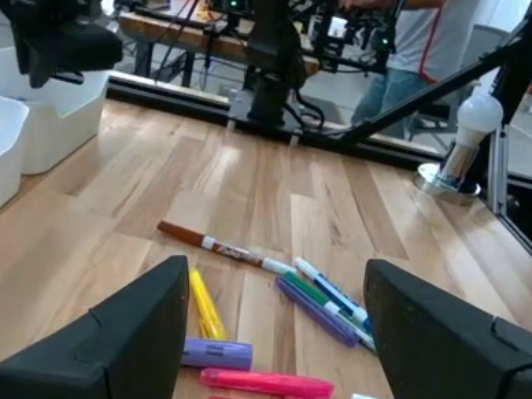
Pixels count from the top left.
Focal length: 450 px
> Scanning the gripper left-to-right across the camera view, does it line up with the purple marker located at (314, 309) after or before crossing where it is now? Answer in JSON.
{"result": "after"}
> Tap the purple marker located at (314, 309) on its left side, camera view. Does the purple marker located at (314, 309) end up closer or farther, relative to the yellow highlighter marker located at (213, 331)? Answer in JSON.
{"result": "farther"}
